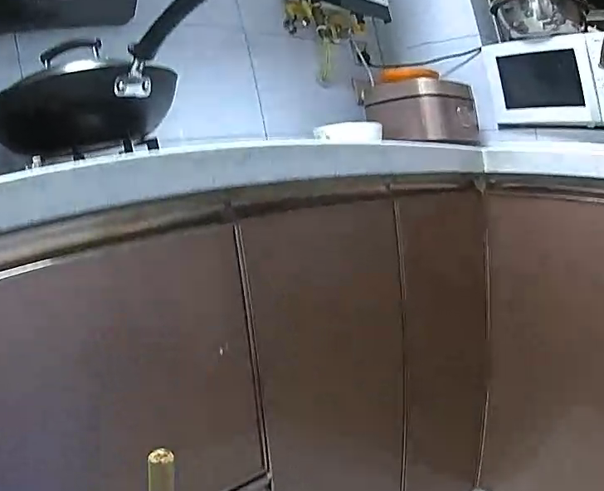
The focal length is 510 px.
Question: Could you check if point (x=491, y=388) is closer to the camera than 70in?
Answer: yes

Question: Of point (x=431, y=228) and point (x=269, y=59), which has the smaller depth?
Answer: point (x=431, y=228)

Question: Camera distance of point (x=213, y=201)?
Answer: 20.6in

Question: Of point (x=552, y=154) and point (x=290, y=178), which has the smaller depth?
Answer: point (x=290, y=178)

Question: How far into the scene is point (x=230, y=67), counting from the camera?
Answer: 49.6in

